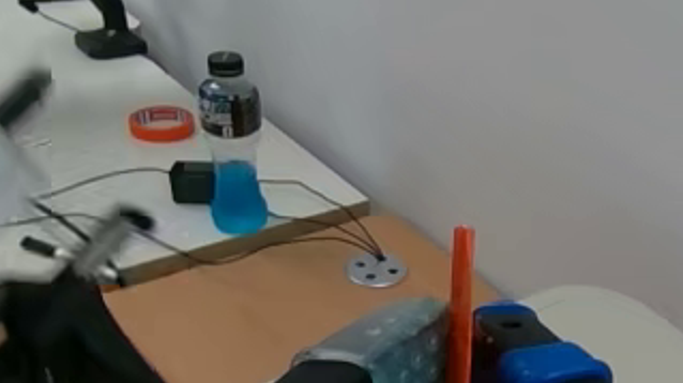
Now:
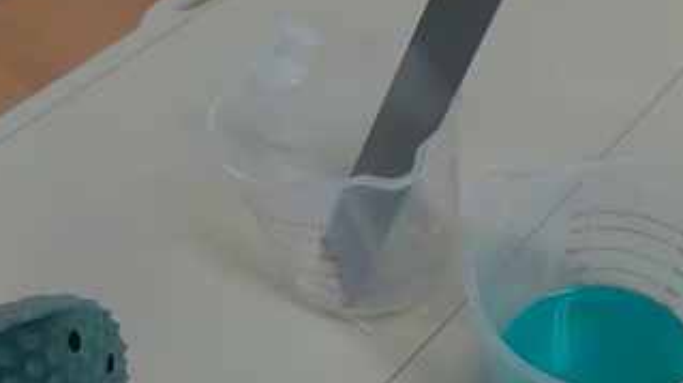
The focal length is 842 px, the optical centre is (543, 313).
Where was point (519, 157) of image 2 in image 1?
out of view
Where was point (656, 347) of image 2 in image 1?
out of view
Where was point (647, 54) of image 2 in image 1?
out of view
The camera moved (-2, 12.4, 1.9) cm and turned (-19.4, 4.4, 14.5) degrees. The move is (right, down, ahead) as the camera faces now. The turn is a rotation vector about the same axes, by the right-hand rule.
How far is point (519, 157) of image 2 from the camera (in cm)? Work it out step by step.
Match in image 1: out of view, so can't triangulate
Depth ≈ 43.2 cm
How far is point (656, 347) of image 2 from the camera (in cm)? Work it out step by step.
Match in image 1: out of view, so can't triangulate
Depth ≈ 32.0 cm
